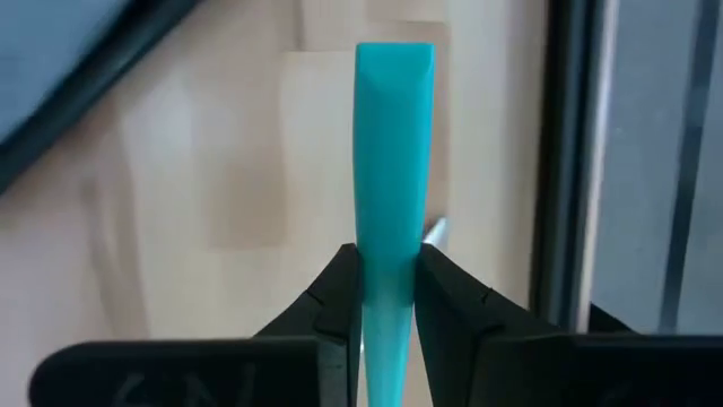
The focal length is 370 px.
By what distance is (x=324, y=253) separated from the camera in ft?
0.660

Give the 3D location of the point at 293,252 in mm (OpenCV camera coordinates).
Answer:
(-36, 28, 198)

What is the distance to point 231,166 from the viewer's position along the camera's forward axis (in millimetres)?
184

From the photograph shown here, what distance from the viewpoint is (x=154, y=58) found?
0.553ft

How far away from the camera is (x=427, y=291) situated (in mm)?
83

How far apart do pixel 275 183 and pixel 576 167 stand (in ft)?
0.552

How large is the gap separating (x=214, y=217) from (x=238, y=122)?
50 mm

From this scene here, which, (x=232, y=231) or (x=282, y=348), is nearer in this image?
(x=282, y=348)

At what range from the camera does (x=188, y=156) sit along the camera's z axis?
180mm

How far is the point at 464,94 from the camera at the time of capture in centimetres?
19.8

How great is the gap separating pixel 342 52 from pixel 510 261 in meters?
0.154

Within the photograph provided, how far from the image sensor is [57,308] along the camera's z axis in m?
0.182

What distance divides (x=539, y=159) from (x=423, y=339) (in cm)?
16.4

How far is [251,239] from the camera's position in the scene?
193mm

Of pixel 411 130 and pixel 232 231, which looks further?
pixel 232 231

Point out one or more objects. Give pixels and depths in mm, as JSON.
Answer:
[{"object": "flat teal plastic utensil handle", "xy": [393, 147], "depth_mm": 78}]

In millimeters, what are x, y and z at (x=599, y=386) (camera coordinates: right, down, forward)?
(24, 19, 37)
